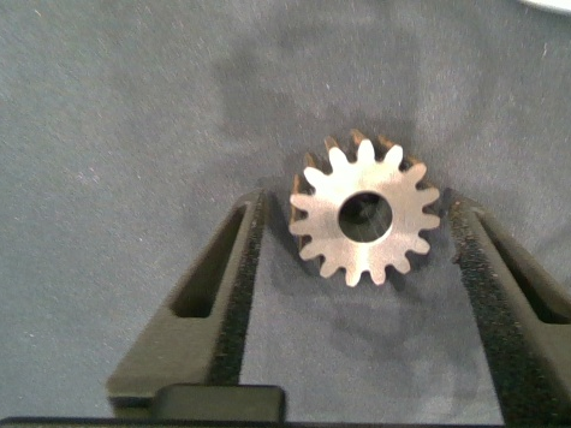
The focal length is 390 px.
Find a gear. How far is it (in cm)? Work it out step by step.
Location: (361, 218)
Endpoints: (340, 267), (390, 142)
Apparent span = sqrt((390 - 340)^2 + (267 - 142)^2) = 135 px
Real span ≈ 3.9 cm
Distance from the camera = focal length * real span / apparent span = 390 * 3.9 / 135 = 11.3 cm
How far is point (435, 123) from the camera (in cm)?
12.5
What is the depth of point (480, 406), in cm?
16.7
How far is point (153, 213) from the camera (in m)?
0.129
